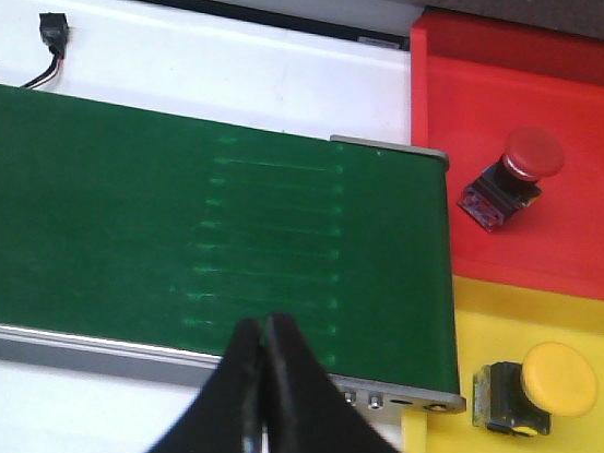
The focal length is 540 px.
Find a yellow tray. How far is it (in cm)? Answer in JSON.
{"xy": [504, 320], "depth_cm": 36.8}
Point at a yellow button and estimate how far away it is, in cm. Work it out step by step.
Location: (560, 382)
Endpoints: (522, 378), (595, 378)
Size in the image = 595 - 522 = 73 px
Real size ≈ 3.7 cm
Depth = focal length · real size / size in the image = 540 · 3.7 / 73 = 27.4 cm
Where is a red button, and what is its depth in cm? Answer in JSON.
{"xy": [533, 156], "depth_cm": 34.7}
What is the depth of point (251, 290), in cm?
28.9
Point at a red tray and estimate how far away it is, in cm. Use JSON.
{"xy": [489, 78], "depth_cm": 48.8}
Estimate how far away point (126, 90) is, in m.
0.44
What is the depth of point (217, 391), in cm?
8.3
